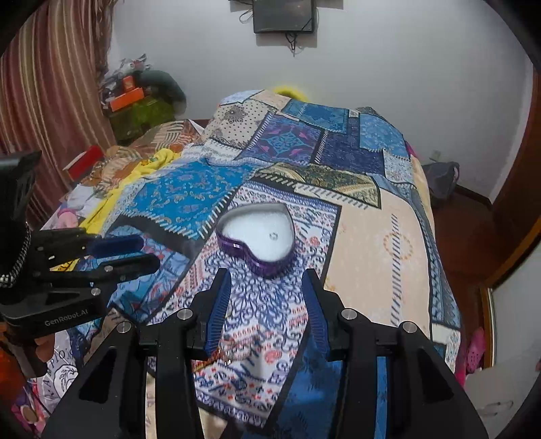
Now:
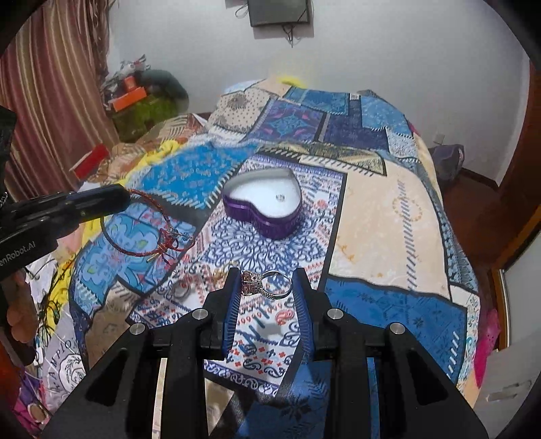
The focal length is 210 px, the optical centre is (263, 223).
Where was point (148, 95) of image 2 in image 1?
[145, 96]
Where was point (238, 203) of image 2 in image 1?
[232, 242]
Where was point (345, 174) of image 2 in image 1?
[339, 207]
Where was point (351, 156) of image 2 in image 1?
[347, 186]
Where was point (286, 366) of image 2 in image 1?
[273, 402]
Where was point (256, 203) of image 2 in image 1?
[249, 244]
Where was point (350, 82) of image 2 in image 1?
[350, 95]
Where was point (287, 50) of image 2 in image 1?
[289, 59]
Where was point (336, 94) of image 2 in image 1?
[335, 109]
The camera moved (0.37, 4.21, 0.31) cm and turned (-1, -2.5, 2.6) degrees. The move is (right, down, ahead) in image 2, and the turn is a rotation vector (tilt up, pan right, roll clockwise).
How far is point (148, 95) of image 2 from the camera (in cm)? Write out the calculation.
Match in image 1: (145, 96)
Lens distortion: too large to triangulate
Depth by eye ≈ 122.9 cm
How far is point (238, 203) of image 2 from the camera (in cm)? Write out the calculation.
Match in image 1: (232, 242)
Lens distortion: small
Corrected for the turn = (232, 242) rotated by (1, 2.5, -2.6) degrees = (242, 239)
Parallax in y = 239 − 203 = 36 px
Pixels from centre = 239 − 223 = 16 px
Depth = (focal length × move down − pixels from centre × move ahead) ÷ parallax = (210 × 4.21 − 16 × 0.31) ÷ 36 = (884.1 − 4.96) ÷ 36 = 879.14 ÷ 36 = 24.4 cm
